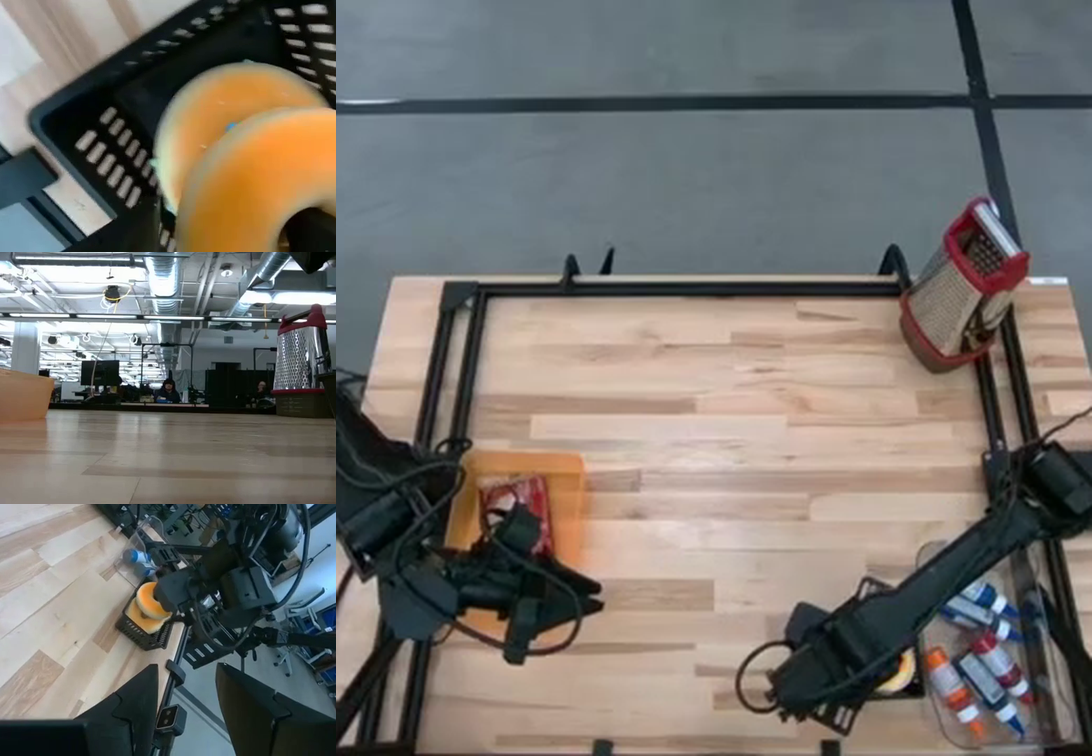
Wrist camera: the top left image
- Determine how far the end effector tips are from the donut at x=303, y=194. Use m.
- The fingertips are 0.03 metres from the donut at x=303, y=194.
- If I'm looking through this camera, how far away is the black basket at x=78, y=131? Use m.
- 0.12 metres.
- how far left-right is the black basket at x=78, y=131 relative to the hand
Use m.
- 0.06 metres to the left to line up with the black basket at x=78, y=131.
